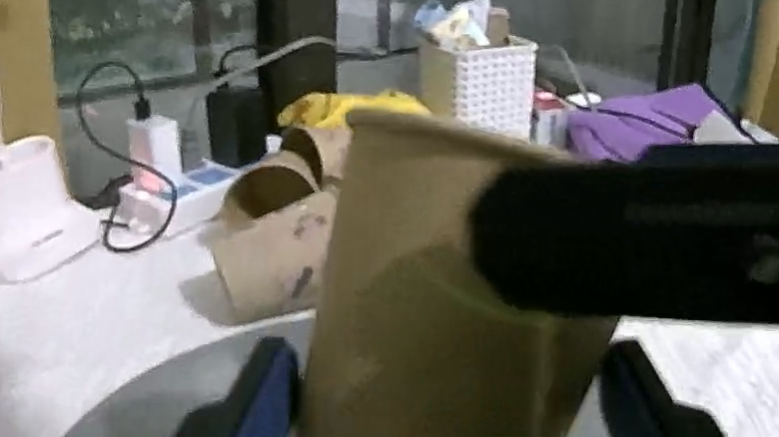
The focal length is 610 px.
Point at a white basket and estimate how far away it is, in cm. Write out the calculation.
Pixel: (478, 87)
Opposite edges: (421, 84), (534, 89)
Apparent size = sqrt((534 - 421)^2 + (89 - 84)^2) = 113 px
Actual size: about 11.7 cm
Distance = focal length * actual size / apparent size = 610 * 11.7 / 113 = 63.2 cm
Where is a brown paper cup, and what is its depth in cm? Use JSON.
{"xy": [439, 398], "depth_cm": 9.2}
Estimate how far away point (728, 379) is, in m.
0.313
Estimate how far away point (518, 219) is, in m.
0.074
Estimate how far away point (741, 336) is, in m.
0.351
